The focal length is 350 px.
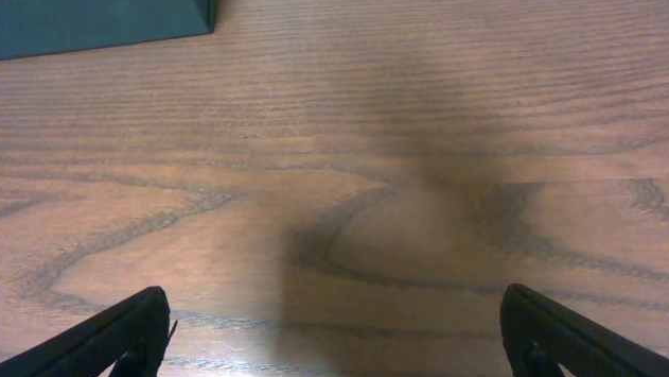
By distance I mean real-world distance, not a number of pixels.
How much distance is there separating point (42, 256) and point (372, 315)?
172 mm

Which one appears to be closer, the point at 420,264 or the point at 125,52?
the point at 420,264

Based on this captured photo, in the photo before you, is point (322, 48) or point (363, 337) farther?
point (322, 48)

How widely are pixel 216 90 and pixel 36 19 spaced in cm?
10.9

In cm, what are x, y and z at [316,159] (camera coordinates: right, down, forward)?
(-1.0, -1.6, 18.9)

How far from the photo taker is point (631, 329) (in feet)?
0.505

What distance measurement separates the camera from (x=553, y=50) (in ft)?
0.685

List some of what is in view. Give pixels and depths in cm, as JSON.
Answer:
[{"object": "container", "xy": [101, 23], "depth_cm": 20.1}]

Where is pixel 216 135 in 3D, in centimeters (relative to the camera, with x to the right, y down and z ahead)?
(-6.8, -3.0, 19.6)

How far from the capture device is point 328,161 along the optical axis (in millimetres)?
188

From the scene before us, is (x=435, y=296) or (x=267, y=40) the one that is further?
(x=267, y=40)

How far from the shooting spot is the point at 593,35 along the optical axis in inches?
8.32

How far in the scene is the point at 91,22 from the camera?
0.200m

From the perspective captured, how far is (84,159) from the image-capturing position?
7.63 inches

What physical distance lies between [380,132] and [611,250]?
127 millimetres

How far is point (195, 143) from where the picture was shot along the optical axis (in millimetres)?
195

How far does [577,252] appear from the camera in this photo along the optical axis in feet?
0.546

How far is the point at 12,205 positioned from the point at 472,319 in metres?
0.248
